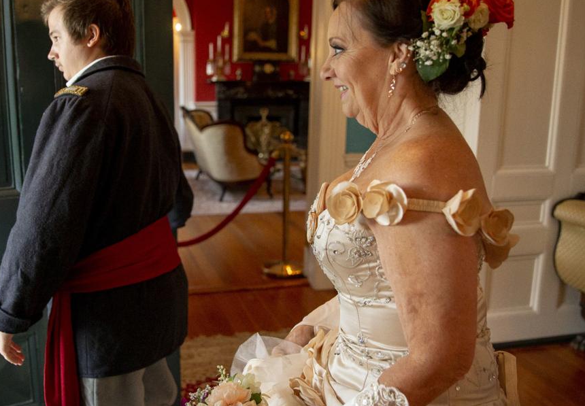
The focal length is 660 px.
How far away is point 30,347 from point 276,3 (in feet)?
28.2

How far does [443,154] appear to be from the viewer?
119 centimetres

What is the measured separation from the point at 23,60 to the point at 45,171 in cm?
80

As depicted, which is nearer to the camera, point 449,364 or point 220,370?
point 449,364

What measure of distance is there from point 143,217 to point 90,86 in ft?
1.18

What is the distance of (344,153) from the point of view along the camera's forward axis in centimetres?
433

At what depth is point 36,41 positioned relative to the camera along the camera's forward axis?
7.03ft

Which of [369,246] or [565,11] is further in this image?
[565,11]

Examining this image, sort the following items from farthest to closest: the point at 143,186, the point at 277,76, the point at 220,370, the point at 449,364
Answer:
the point at 277,76, the point at 143,186, the point at 220,370, the point at 449,364

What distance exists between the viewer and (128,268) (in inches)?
66.2

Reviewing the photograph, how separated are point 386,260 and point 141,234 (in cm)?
81

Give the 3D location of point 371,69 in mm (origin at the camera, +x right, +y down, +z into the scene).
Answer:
(149, -253, 1262)

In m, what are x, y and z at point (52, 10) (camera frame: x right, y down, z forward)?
(-0.64, -0.51, 1.71)

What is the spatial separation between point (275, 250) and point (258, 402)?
4.23 meters

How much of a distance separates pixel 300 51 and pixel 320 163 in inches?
256

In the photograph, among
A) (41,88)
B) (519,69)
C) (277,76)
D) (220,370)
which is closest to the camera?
(220,370)

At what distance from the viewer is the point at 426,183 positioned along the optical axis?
113 cm

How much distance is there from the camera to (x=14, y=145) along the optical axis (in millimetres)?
2169

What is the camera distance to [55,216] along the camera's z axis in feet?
4.90

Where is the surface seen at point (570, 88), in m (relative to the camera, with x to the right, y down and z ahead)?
(1.42, -0.59, 3.49)

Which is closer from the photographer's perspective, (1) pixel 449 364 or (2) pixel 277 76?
(1) pixel 449 364

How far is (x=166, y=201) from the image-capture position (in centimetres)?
183

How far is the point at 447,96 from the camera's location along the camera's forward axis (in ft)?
4.61
